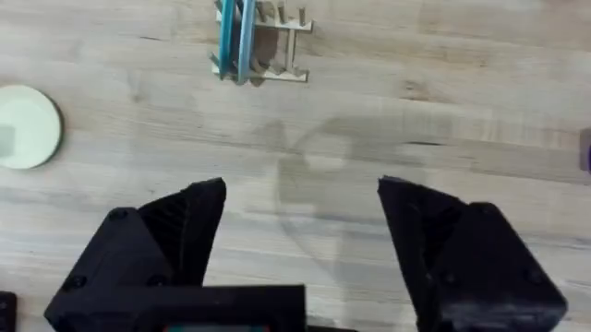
* **the small wooden dish rack @ <276, 55> z distance from camera:** 465 mm
* **the pale cream-yellow plate @ <26, 126> depth value:** 470 mm
* **distance from camera to the point at <349, 138>:** 470 mm
* **camera-to-point at <565, 224> distance:** 476 mm
* **the point at <511, 187> depth from viewpoint:** 473 mm
* **the point at <338, 237> camera depth:** 478 mm
